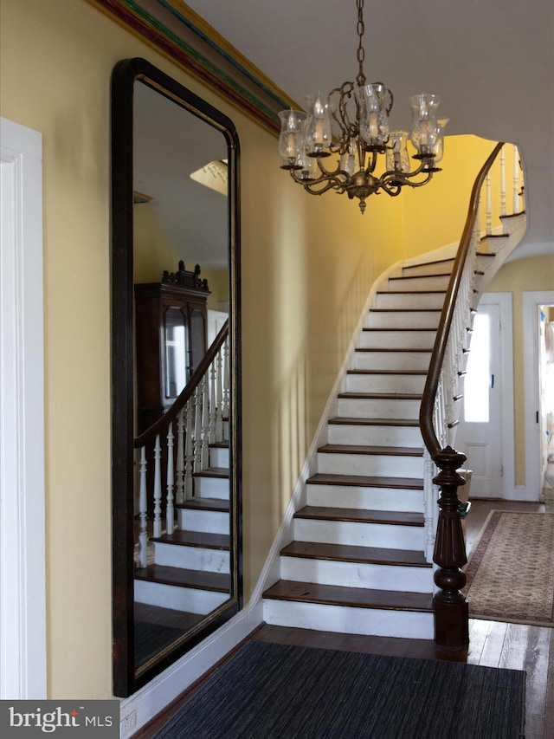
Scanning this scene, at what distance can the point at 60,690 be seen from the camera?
2369mm

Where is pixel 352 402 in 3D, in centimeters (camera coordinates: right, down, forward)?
(60, 26, 556)

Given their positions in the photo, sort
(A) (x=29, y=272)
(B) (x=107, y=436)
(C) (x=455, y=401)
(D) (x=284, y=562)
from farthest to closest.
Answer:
(C) (x=455, y=401) → (D) (x=284, y=562) → (B) (x=107, y=436) → (A) (x=29, y=272)

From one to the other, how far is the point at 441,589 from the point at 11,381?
2587 millimetres

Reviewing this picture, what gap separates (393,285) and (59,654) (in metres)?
5.39

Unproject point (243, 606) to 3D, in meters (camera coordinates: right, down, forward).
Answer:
(-0.18, 1.27, 3.78)

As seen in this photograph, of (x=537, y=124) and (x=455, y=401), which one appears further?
(x=455, y=401)

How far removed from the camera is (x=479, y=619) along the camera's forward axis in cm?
400

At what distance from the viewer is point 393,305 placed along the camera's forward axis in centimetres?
670

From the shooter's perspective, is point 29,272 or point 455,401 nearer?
point 29,272

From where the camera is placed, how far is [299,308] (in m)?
4.66

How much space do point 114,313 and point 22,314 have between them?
0.48m

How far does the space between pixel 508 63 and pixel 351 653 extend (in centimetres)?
310

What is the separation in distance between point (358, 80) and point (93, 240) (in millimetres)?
1116

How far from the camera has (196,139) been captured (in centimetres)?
324

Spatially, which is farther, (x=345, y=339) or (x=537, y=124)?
(x=345, y=339)

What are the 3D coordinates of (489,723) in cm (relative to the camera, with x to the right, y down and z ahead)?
(85, 141, 279)

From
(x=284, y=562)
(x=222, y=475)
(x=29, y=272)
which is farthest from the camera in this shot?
(x=284, y=562)

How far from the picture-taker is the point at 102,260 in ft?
8.51

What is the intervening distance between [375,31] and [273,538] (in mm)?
2786

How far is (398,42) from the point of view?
11.0 ft

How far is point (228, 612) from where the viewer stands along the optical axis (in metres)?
3.54

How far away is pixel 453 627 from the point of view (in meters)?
3.60
